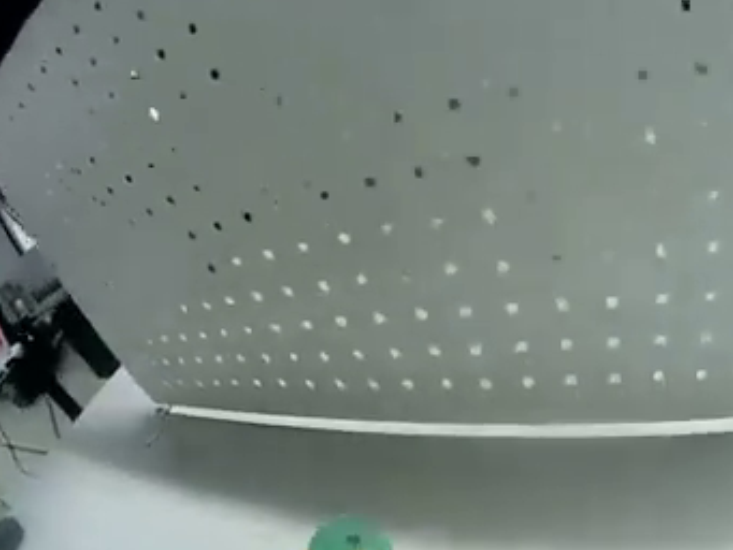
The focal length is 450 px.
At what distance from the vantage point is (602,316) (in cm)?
20.4

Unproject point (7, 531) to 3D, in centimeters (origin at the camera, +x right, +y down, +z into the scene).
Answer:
(-41.4, 27.9, 33.7)

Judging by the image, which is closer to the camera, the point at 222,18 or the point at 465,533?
the point at 222,18

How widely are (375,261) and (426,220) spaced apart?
0.039m

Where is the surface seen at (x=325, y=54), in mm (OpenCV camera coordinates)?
(-16, -96, 180)

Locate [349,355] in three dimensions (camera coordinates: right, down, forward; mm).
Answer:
(-11, 51, 286)

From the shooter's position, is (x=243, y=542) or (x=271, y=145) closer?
(x=271, y=145)

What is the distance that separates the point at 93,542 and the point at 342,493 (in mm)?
254

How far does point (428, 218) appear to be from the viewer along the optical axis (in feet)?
0.691

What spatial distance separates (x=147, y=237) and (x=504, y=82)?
24.4 cm

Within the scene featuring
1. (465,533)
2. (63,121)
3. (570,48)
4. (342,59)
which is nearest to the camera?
(570,48)

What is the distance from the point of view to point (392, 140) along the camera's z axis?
0.195 meters

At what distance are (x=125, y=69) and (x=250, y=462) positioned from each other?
0.302 metres

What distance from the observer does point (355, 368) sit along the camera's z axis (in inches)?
11.42

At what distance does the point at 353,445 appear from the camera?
31.8cm

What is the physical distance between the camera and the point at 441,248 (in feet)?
0.714

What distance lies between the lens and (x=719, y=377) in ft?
0.625

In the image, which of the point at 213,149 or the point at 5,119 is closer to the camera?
the point at 213,149

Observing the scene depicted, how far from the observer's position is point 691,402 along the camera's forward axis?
206mm

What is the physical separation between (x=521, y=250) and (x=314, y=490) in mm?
215

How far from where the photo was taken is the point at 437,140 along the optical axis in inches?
7.37

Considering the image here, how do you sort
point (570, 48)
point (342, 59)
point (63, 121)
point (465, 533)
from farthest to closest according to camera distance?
point (63, 121)
point (465, 533)
point (342, 59)
point (570, 48)

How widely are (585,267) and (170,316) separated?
11.55 inches
